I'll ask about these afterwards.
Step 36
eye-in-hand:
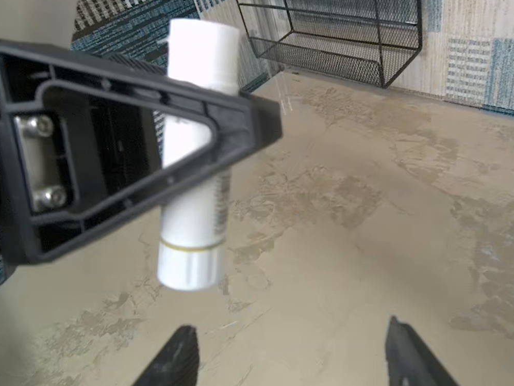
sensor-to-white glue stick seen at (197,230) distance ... 12.8cm
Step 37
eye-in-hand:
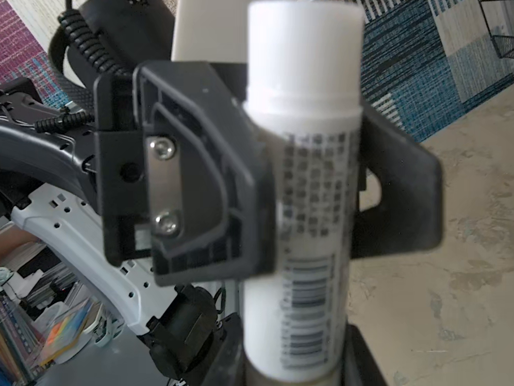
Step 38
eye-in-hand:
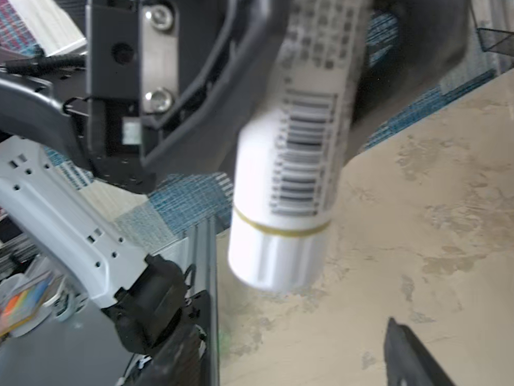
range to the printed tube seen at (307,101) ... 6.3cm
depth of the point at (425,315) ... 38.3cm
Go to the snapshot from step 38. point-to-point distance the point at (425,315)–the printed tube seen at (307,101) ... 39.2cm
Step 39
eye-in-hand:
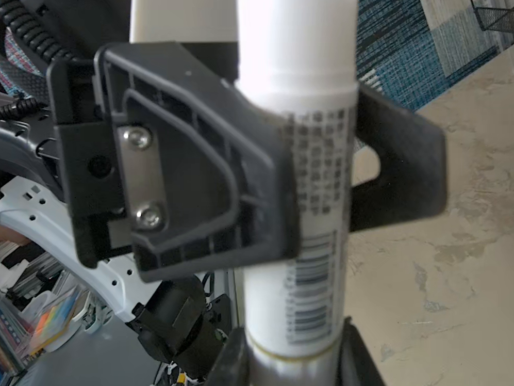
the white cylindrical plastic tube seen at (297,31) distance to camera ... 5.5cm
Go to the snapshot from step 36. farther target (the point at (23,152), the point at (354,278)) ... the point at (354,278)
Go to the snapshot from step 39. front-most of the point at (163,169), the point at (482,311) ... the point at (163,169)
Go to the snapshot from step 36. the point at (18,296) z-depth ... 56.5cm
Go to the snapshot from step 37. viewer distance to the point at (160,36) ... 18.6cm
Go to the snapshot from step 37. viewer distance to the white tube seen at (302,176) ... 6.5cm
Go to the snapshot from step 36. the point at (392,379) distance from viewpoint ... 9.4cm
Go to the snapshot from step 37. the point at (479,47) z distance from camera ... 67.9cm
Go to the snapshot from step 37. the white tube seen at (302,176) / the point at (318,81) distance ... 1.7cm
